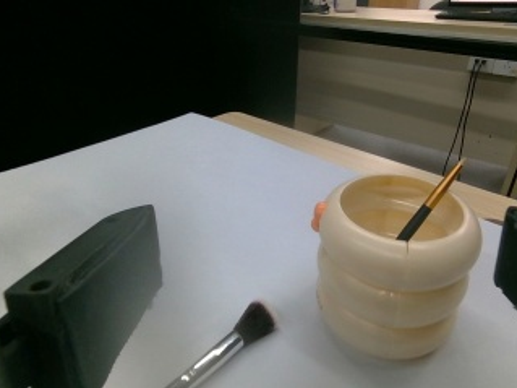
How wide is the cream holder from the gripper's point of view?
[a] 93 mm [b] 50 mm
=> [a] 93 mm
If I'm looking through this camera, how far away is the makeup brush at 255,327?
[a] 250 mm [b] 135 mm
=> [a] 250 mm
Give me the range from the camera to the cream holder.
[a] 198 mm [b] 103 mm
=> [a] 198 mm
